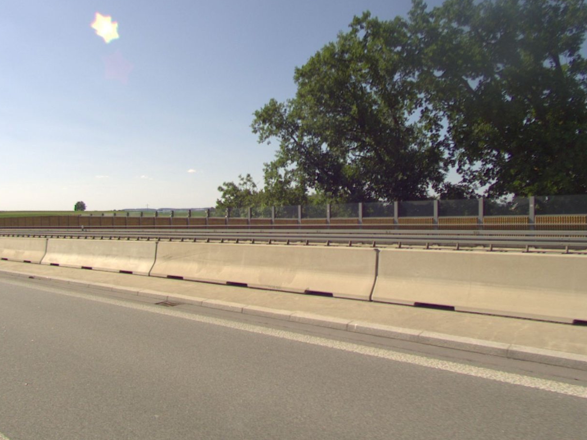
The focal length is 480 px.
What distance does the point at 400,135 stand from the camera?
28.9 m

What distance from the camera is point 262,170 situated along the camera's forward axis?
35.9 meters

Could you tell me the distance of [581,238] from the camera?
17.5 metres

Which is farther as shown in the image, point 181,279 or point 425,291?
point 181,279

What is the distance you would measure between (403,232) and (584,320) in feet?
55.8

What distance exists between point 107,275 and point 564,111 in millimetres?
26789

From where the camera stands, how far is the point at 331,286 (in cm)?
809

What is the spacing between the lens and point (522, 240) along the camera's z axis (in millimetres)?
18735

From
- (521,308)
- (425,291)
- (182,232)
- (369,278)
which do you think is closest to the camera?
(521,308)

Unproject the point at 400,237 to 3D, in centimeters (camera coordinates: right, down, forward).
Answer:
(479, 76, 2192)

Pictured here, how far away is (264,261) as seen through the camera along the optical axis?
361 inches

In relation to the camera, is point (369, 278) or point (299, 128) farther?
point (299, 128)

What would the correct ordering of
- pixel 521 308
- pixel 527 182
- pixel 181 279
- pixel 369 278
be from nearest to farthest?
1. pixel 521 308
2. pixel 369 278
3. pixel 181 279
4. pixel 527 182

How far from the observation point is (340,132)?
92.4 feet

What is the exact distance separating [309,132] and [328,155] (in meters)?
3.39

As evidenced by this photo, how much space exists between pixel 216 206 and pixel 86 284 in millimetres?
57465

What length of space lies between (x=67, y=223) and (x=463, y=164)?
116ft

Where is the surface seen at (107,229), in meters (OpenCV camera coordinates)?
(-15.76, 0.74, 39.98)

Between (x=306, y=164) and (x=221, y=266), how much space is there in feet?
72.4

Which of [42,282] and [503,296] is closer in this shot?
[503,296]

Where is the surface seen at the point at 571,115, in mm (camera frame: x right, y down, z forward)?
(15462, -5653, 27449)

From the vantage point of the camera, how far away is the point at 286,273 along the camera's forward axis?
346 inches

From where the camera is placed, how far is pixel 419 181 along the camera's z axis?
3011 cm
